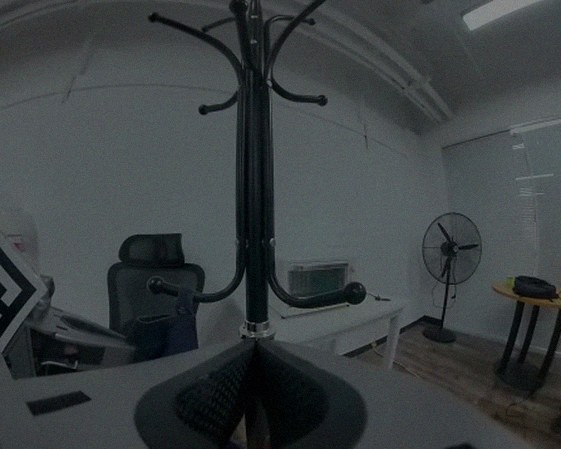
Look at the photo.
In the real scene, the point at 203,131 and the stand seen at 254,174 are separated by 1.185 m, point to point.
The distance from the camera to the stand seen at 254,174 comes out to 0.251 m.
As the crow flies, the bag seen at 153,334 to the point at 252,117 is 0.313 m.
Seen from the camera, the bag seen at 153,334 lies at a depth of 0.165 m.
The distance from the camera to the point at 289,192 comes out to 1.431 m.
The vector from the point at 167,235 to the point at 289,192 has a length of 0.902 m.
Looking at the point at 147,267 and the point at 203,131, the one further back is the point at 203,131.
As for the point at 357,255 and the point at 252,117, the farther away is the point at 357,255.
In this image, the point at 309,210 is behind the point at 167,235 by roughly 0.636 m.
